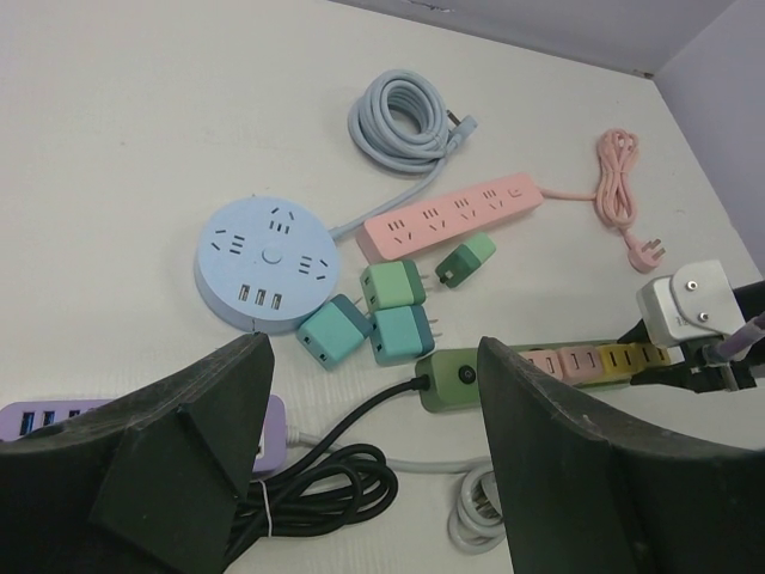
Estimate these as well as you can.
Swinging the camera left or right would put the round blue socket closer to the centre of view. Which is it?

Left

In a frame centered on the pink power strip with image x pointing right, is the x coordinate of the round blue socket negative or positive?

Negative

